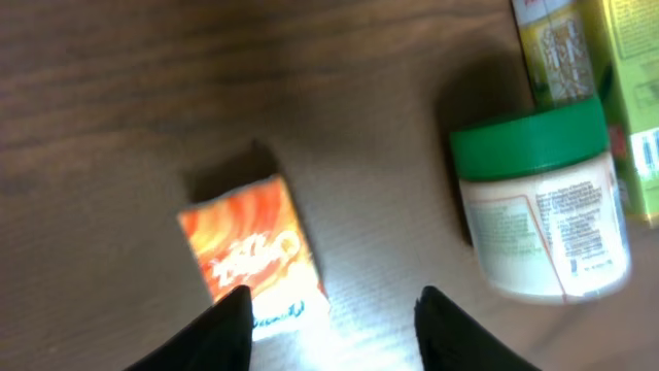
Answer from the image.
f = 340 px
The small orange-and-red printed packet at pixel (252, 257) is less than 20 cm from camera, true? (Y/N)
Answer:
Y
Work out how far the green lid at pixel (532, 143) is from the camera's viewpoint. Use centimeters. Round it. Reply in plain English.
Answer:
I'd estimate 14 cm.
Is the distance from the camera to point (554, 177) greater than the distance to point (197, 88)? (Y/N)
Answer:
N
Is point (243, 210) less than 30 cm out from the lens? (Y/N)
Answer:
Y
camera to point (386, 325) distance pls
Use centimeters. Round it. Reply in plain English.
Answer:
Somewhere near 20 cm.
